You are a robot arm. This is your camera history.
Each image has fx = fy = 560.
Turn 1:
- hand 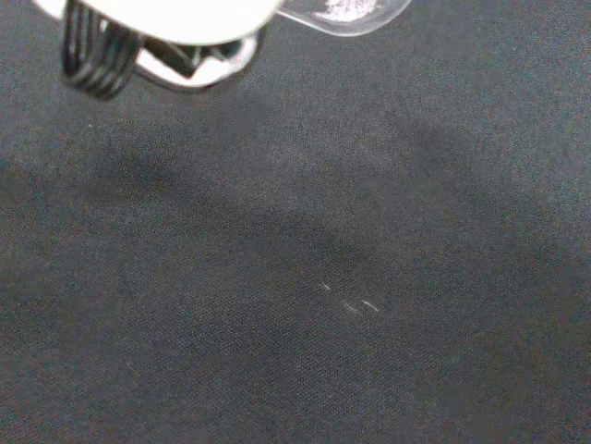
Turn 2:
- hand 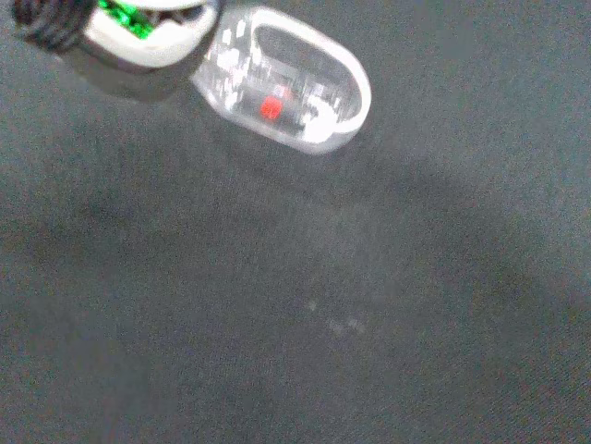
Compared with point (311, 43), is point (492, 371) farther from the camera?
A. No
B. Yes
A.

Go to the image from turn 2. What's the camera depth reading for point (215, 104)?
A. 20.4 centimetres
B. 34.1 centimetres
A.

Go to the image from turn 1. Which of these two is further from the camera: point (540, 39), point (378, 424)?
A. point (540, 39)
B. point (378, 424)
A.

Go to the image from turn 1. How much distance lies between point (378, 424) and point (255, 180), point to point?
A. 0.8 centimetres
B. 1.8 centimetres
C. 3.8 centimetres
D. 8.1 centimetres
D.

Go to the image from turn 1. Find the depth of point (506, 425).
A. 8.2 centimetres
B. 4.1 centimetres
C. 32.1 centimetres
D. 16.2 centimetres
D.

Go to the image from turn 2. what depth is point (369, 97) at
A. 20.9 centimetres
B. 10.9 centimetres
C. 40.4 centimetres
A.

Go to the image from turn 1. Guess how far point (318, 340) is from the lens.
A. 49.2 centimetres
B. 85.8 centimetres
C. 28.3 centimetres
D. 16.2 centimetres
D.

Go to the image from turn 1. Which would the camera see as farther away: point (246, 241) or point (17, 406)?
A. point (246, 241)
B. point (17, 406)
A.

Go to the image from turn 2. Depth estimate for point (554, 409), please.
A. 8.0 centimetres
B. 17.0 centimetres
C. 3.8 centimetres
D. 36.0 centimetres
B.

